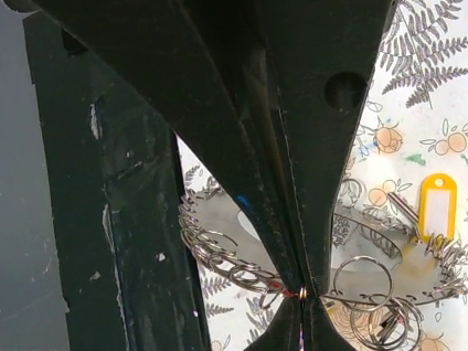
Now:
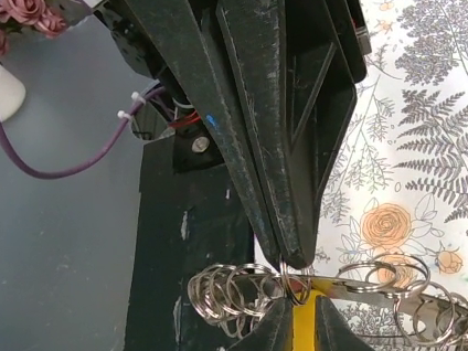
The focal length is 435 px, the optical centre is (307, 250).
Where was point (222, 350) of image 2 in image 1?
on the gripper
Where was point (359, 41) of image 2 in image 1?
moved
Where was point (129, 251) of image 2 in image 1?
[39, 157]
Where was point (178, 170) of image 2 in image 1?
[72, 51]
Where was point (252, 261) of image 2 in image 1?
[177, 156]
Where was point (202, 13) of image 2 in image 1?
moved
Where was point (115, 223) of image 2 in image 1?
[14, 125]
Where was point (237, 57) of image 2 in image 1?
moved
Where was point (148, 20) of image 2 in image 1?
moved
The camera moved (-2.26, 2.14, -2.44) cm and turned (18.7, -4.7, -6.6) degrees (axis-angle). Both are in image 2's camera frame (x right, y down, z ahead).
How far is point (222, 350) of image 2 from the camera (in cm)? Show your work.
Match in image 1: it moves with the camera, so can't triangulate
Estimated depth ≈ 9.5 cm
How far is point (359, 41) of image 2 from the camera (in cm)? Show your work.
Match in image 1: it moved, so can't triangulate
Estimated depth ≈ 16.3 cm
